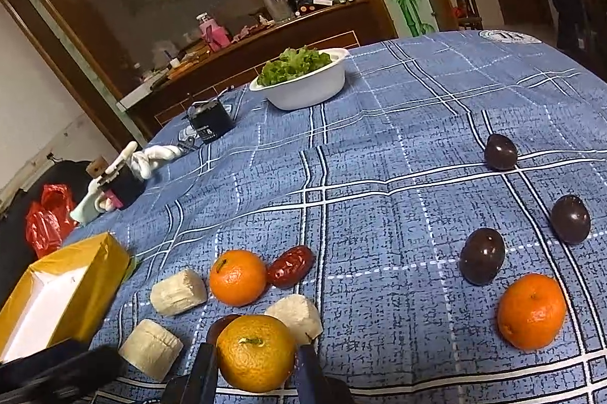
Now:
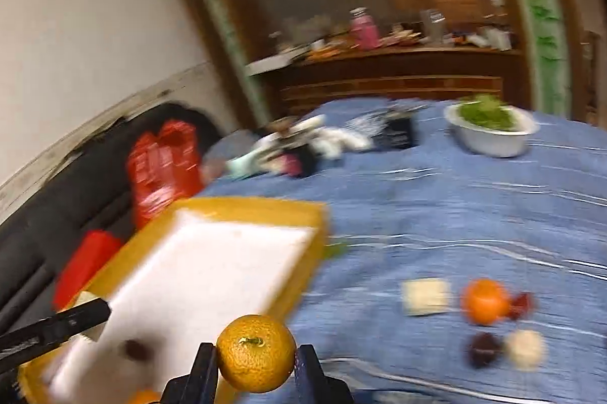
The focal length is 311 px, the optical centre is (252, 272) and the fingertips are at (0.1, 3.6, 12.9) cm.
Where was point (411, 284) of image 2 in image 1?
[160, 284]
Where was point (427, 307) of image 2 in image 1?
[172, 305]
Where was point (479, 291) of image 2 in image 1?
[221, 269]
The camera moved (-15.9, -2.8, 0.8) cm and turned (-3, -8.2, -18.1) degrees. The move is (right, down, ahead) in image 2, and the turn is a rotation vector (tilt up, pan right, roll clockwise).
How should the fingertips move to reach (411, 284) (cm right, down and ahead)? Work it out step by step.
Same point in image 1: (160, 284)
Lens distortion: too large to triangulate
Depth ≈ 21.6 cm
Right of the camera ≈ 12.1 cm
Down from the camera ≈ 1.0 cm
From the fingertips = (right, down, depth) - fingertips = (12.1, 1.0, 21.6) - (0.1, 3.6, 12.9) = (12.0, -2.6, 8.7) cm
Would the fingertips close on that exact spot? no
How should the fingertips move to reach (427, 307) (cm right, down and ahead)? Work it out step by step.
Same point in image 1: (172, 305)
Lens distortion: too large to triangulate
Depth ≈ 20.7 cm
Right of the camera ≈ 13.2 cm
Down from the camera ≈ 2.7 cm
From the fingertips = (right, down, depth) - fingertips = (13.2, 2.7, 20.7) - (0.1, 3.6, 12.9) = (13.1, -0.9, 7.8) cm
Would the fingertips close on that exact spot? no
